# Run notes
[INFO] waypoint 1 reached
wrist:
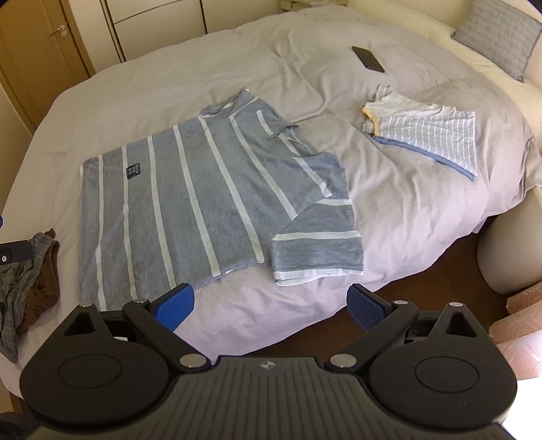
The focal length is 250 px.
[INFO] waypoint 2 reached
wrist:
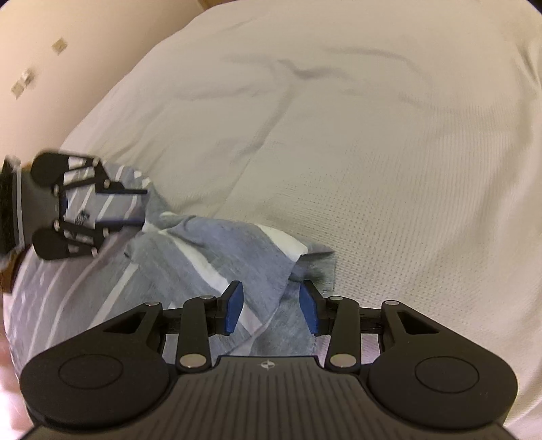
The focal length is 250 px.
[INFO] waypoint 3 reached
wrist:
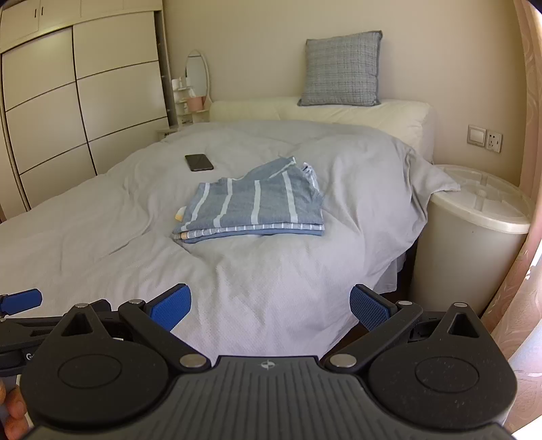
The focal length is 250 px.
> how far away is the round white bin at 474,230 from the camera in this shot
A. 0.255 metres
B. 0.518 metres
B
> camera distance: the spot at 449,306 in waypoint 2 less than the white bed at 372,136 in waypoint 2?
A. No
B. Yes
B
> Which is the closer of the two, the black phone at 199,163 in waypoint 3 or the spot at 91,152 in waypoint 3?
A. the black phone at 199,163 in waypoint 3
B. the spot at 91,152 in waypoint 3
A
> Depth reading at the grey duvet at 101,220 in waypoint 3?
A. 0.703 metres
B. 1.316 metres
A
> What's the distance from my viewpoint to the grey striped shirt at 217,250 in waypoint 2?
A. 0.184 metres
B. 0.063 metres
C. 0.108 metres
A
